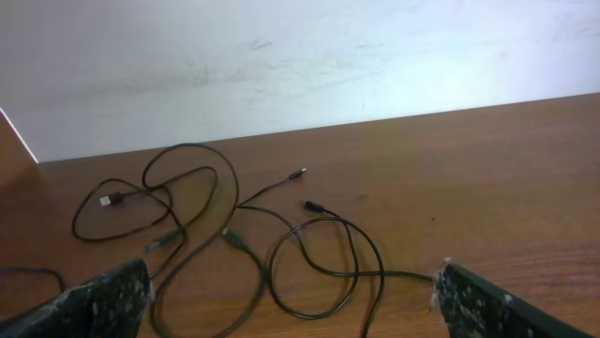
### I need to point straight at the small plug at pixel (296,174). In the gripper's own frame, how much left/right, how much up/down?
Left: 0.7 centimeters, down: 14.1 centimeters.

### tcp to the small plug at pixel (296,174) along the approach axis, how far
34.8 centimeters.

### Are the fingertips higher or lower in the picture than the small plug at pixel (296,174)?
Lower.

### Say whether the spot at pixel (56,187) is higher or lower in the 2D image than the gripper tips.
Higher.

